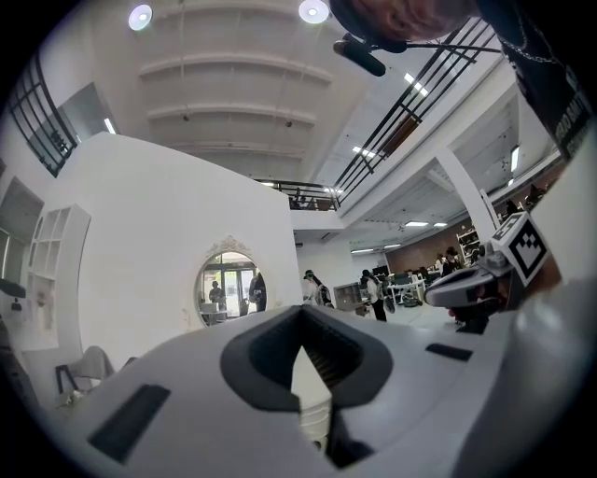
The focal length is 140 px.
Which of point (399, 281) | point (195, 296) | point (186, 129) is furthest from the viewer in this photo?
point (399, 281)

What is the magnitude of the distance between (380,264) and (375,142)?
462.9 cm

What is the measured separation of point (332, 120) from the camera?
3.159 meters

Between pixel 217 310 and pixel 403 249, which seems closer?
pixel 217 310

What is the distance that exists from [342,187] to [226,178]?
3293mm

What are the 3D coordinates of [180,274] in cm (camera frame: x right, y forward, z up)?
(-75.4, 71.8, -22.3)

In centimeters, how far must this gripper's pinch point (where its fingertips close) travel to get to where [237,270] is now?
89.2

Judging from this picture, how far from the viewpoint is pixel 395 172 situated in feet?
6.653

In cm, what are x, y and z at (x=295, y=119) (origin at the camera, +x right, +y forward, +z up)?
(-14.8, 351.2, 359.2)

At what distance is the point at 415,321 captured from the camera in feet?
9.199

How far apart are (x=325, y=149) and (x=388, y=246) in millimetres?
4403

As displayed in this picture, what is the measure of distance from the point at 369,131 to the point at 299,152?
2.504m

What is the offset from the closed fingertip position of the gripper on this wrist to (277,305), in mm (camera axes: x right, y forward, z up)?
(-153, 738, -377)

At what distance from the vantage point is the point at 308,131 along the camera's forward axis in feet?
12.899

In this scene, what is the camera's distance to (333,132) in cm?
325.2

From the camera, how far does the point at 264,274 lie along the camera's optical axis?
889 millimetres

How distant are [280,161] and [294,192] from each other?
248.7 cm

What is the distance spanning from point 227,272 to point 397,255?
6741 mm

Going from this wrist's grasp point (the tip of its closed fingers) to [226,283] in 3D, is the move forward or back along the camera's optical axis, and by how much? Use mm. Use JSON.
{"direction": "forward", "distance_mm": 719}

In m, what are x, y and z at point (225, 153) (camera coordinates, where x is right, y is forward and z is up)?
(-2.608, 4.136, 2.974)

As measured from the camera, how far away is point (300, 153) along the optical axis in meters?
4.713

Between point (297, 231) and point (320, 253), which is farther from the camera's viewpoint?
point (320, 253)

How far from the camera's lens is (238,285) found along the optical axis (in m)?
0.852

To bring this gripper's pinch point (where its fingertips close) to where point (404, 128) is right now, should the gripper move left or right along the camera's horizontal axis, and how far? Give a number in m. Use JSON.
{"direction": "right", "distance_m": 1.929}

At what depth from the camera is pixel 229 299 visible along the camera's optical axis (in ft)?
2.631

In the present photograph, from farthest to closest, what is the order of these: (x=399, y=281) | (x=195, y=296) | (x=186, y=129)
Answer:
(x=399, y=281)
(x=186, y=129)
(x=195, y=296)
